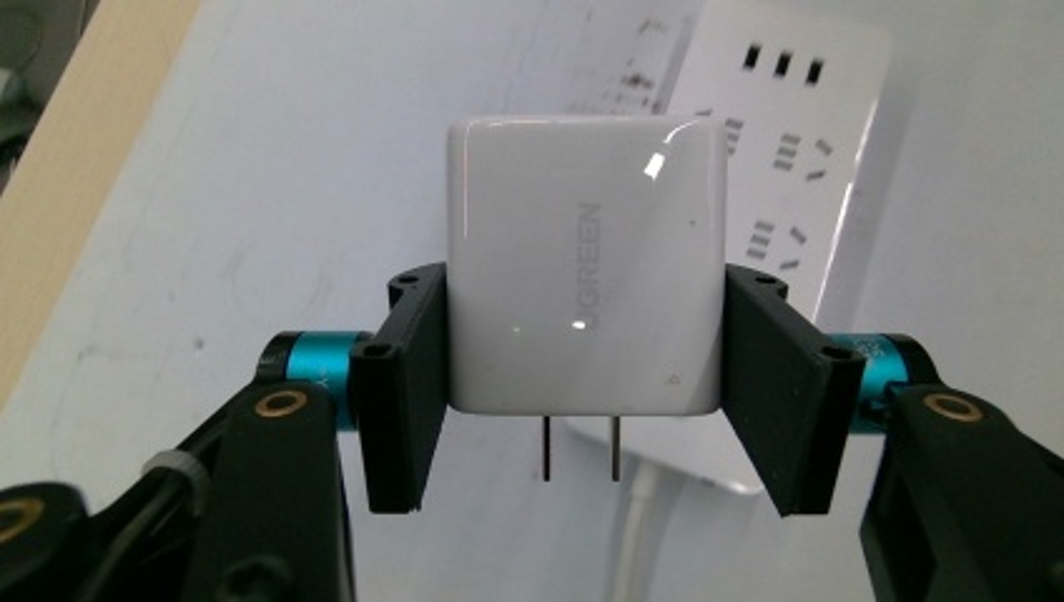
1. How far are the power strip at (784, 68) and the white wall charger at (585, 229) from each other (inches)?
8.2 inches
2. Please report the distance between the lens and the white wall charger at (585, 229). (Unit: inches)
3.8 inches
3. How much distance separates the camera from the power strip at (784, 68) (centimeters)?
24.9 centimeters
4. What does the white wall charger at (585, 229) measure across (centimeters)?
4.9 centimeters
